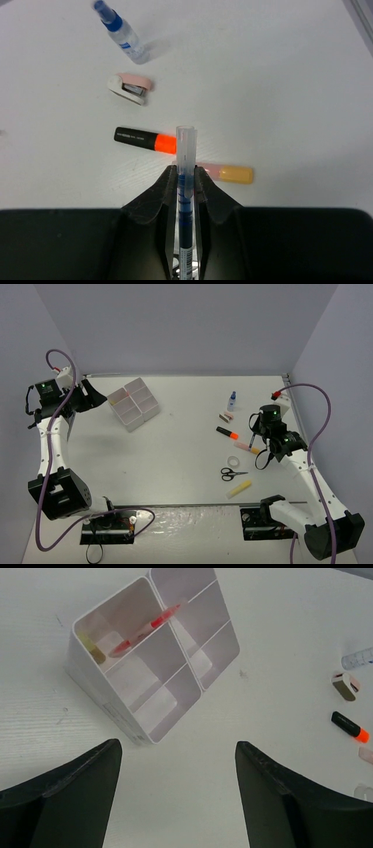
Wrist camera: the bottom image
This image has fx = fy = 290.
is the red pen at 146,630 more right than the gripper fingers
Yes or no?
no
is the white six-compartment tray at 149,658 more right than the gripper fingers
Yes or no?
no
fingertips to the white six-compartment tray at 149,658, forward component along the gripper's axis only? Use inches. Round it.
9 in
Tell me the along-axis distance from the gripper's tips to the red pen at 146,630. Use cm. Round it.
19 cm
